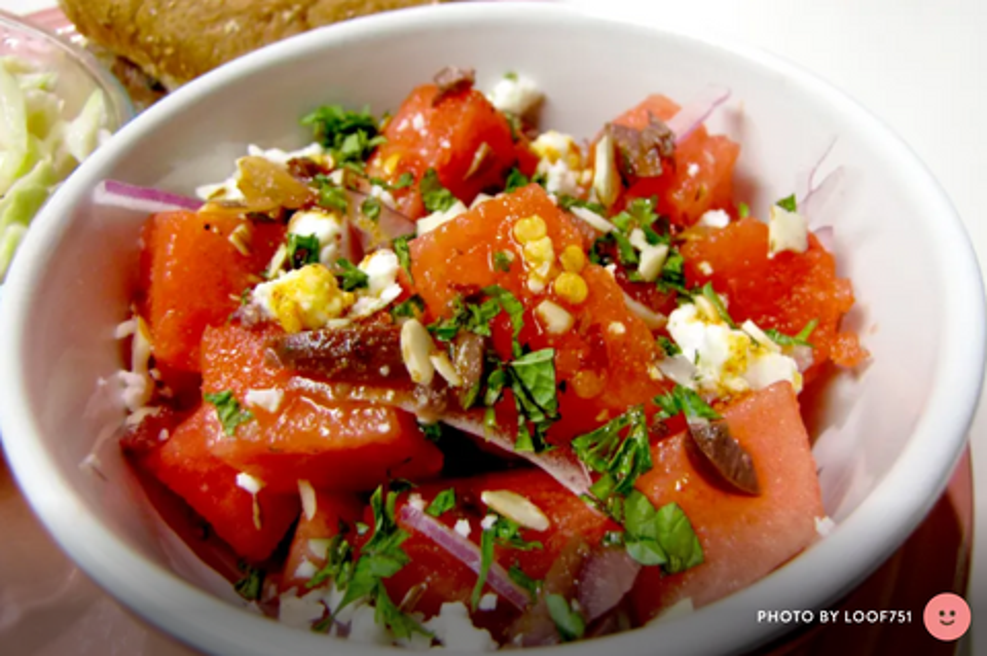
depth of the red onion ring at (465,554) ... 16 cm
estimated width of the pile of salad ... 12 cm
farther from viewpoint the crumbled feta cheese at (722,356) vs the green leafy garnish at (344,132) ... the green leafy garnish
